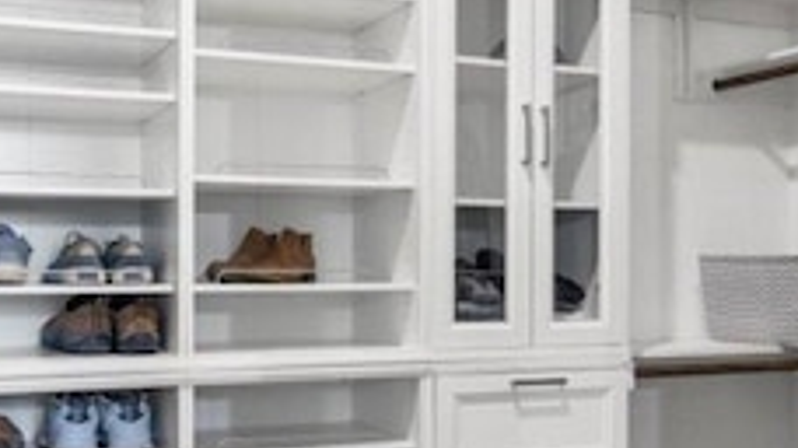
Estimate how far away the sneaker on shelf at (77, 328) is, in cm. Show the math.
Edge pixels: (41, 327), (115, 326)
Actual size ≈ 14.7 cm
Size in pixels = sqrt((115 - 41)^2 + (327 - 326)^2) = 74 px
Focal length ≈ 1050 px
Depth = focal length * actual size / size in pixels = 1050 * 14.7 / 74 = 208.6 cm
